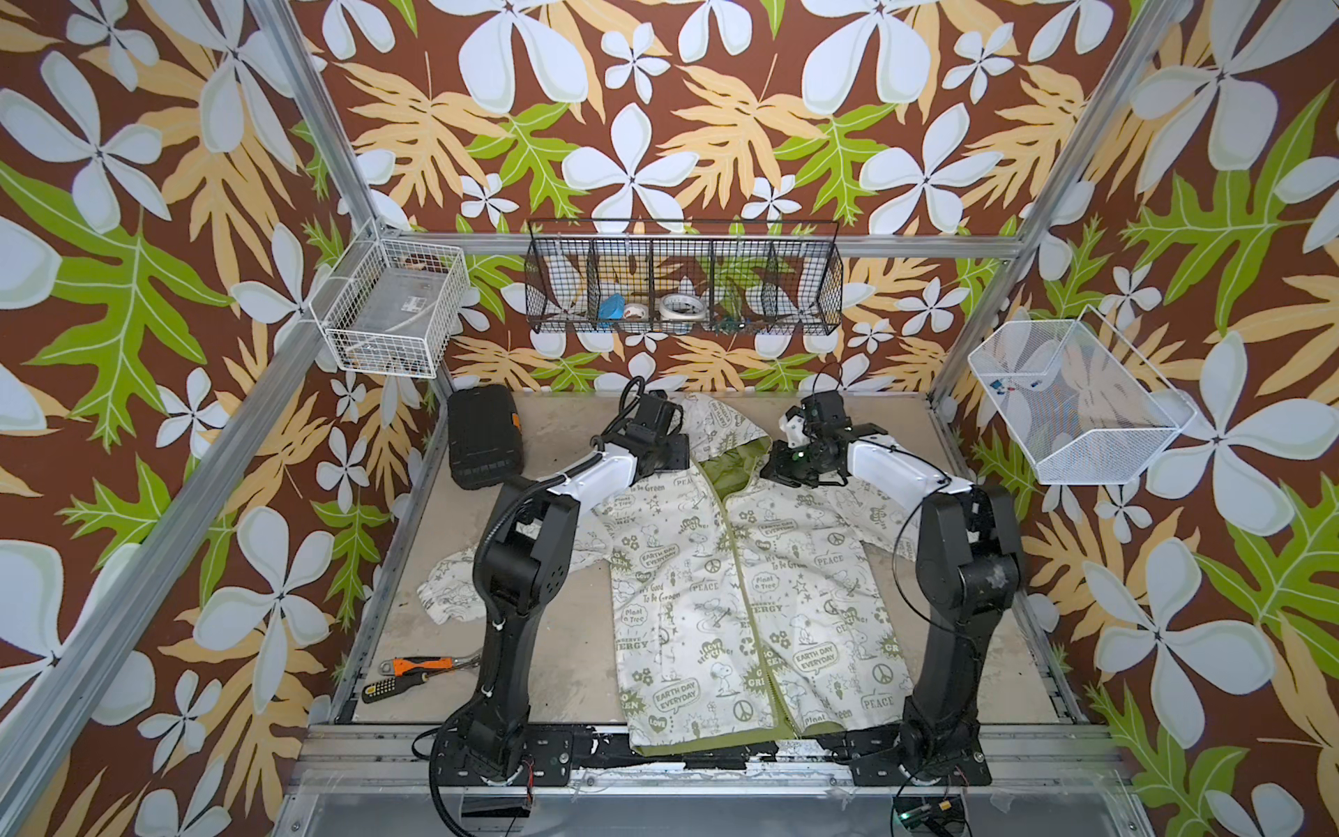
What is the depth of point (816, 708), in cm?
77.1
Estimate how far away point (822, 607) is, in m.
0.897
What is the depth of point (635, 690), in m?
0.804
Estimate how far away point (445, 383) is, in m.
1.212
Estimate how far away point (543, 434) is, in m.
1.160
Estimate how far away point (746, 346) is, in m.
1.165
